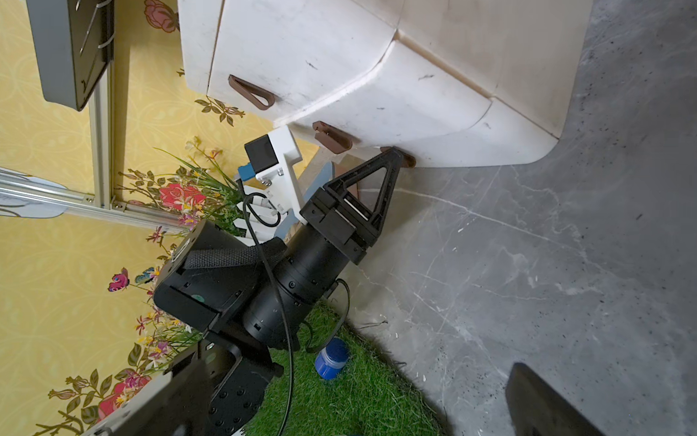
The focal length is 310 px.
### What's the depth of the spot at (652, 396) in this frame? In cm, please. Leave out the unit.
16.0

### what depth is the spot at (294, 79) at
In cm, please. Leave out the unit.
21.1

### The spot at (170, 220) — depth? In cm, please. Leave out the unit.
84.6

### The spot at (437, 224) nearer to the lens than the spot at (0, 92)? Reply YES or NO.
YES.

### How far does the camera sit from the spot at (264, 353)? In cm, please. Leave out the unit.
29.7

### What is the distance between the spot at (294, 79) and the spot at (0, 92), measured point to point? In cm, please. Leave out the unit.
68.6

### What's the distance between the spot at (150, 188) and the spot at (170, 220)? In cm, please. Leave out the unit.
10.5

